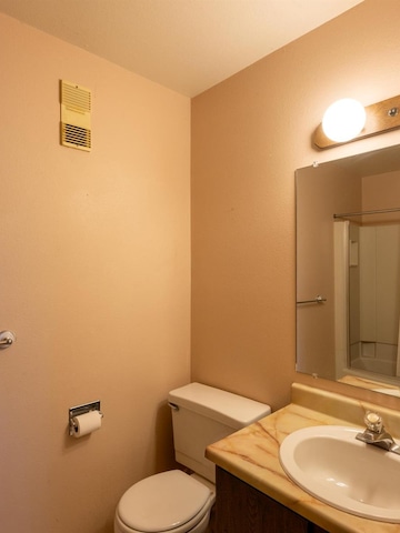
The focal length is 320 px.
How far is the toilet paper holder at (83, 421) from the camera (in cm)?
146.5
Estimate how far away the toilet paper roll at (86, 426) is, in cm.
142.3
